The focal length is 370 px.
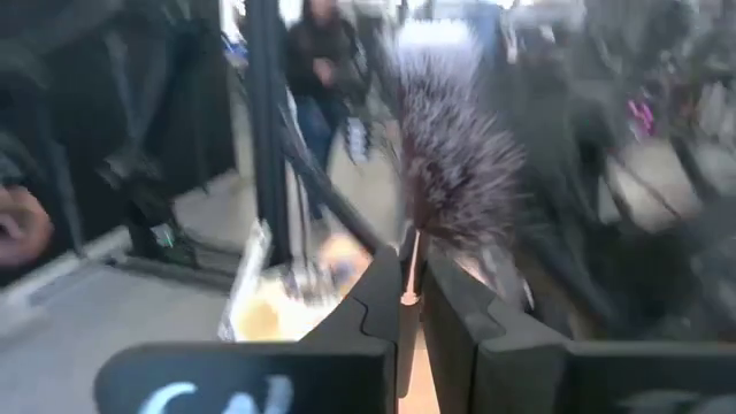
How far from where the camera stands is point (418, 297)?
91 millimetres

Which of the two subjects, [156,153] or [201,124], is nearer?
[156,153]

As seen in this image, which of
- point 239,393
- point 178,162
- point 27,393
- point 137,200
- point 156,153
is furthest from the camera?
point 178,162

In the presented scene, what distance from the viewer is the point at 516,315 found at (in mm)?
67

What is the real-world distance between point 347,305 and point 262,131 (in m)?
0.383

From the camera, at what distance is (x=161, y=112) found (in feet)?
1.920

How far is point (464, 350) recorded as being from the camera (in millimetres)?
62

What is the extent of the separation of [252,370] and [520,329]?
46 mm

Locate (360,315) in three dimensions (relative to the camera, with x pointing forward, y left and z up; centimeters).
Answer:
(6.6, 0.1, -1.9)

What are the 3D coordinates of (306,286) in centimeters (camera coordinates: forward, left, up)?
(34.5, 5.8, -7.4)

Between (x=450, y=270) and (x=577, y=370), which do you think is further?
(x=450, y=270)

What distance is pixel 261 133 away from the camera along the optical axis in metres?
0.422

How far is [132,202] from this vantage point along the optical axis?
21.33 inches

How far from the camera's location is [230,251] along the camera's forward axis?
59.2cm

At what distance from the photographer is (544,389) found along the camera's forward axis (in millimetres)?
40

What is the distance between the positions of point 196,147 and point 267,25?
8.954 ft

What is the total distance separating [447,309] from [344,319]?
0.020m

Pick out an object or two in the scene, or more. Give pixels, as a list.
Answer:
- fan brush (453, 150)
